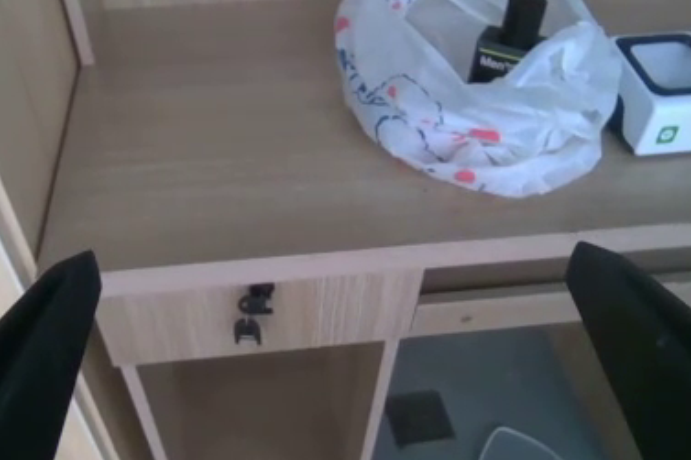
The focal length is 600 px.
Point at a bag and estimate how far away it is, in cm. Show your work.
Location: (501, 136)
Edge pixels: (341, 75), (620, 75)
Span in the image = 620 - 341 = 279 px
True span ~ 24.1 cm
Distance = focal length * true span / span in the image = 600 * 24.1 / 279 = 51.8 cm
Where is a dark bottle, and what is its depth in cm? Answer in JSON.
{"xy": [504, 43], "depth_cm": 50.0}
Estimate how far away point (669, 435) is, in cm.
9.7
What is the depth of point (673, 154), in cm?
56.5
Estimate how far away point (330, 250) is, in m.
0.482
